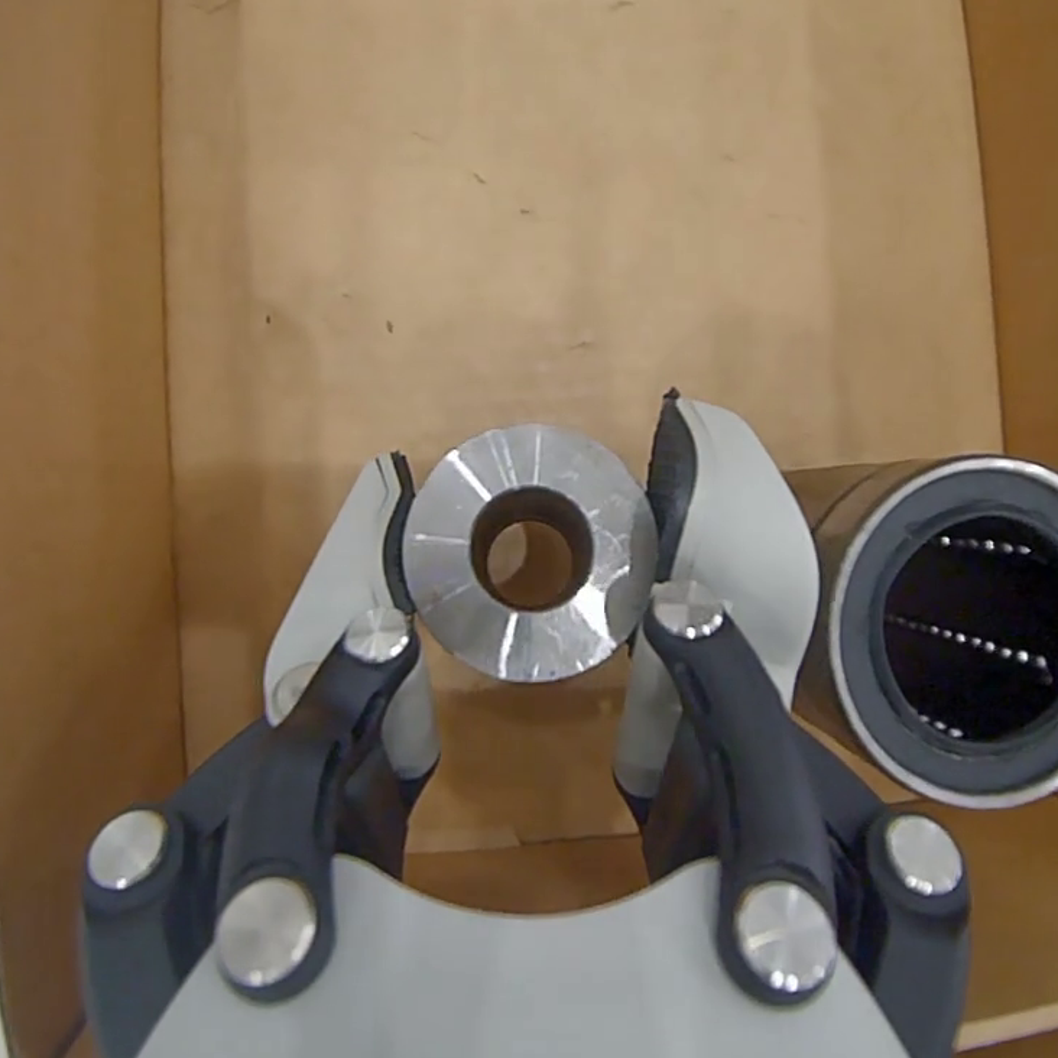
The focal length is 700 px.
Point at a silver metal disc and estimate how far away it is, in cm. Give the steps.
Pixel: (532, 471)
Edge pixels: (529, 424), (529, 681)
Span in the image = 681 − 424 = 257 px
True span ≈ 4.1 cm
Depth = focal length × true span / span in the image = 700 × 4.1 / 257 = 11.2 cm
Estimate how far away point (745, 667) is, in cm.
8.1
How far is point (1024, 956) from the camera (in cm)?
11.3
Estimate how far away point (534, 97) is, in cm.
16.6
